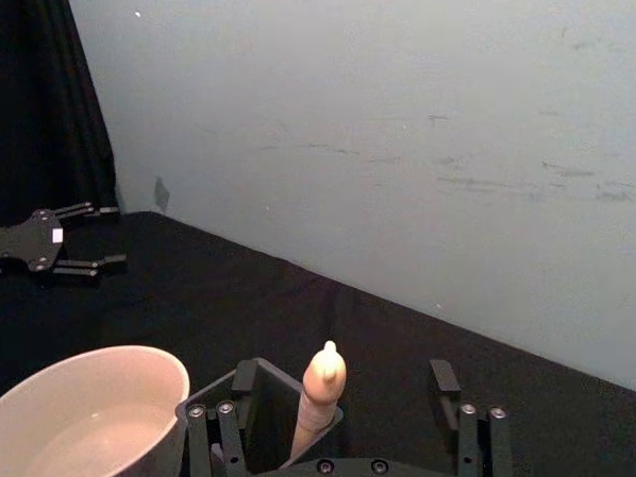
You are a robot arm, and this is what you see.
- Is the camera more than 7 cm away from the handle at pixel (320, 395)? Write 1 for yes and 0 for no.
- 1
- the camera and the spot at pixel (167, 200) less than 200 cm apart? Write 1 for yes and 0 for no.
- 1
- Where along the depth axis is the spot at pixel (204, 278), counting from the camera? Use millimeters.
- 590 mm
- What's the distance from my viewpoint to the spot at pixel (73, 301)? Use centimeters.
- 56.3 cm
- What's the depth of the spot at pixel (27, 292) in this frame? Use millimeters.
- 596 mm
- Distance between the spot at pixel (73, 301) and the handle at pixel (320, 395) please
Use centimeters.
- 52.1 cm
